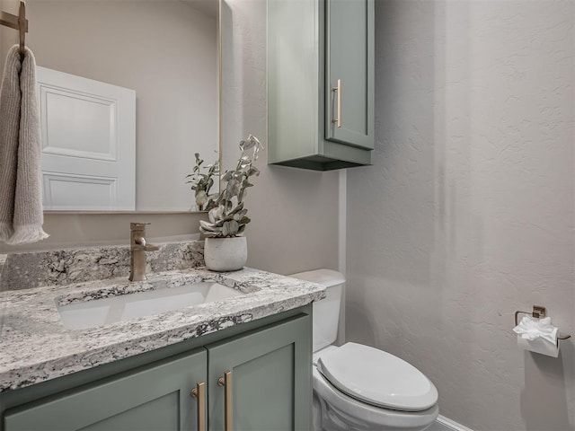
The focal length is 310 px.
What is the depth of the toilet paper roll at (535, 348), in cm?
109.6
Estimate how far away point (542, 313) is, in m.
1.175
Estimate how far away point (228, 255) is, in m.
1.084
